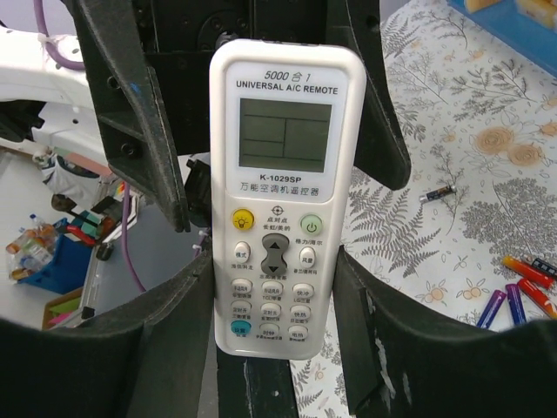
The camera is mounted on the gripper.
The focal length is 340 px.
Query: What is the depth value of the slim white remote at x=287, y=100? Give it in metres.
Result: 0.108 metres
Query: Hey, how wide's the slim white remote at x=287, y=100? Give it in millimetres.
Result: 48 millimetres
